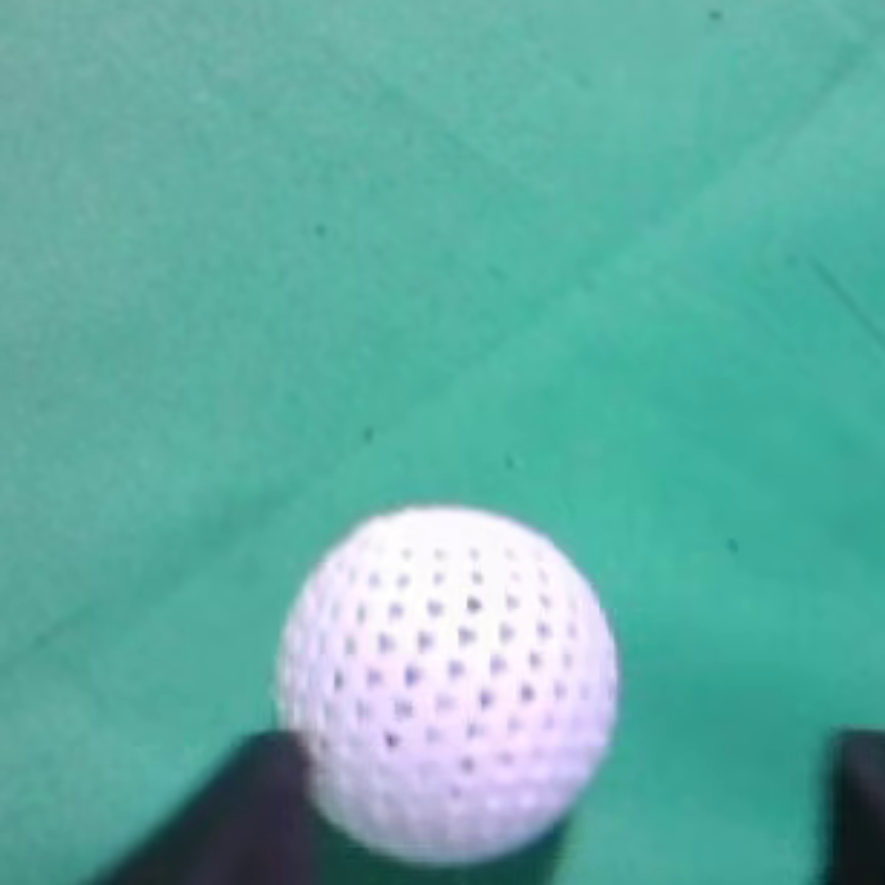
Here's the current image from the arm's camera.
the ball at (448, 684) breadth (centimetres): 4
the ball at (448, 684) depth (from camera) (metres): 0.15
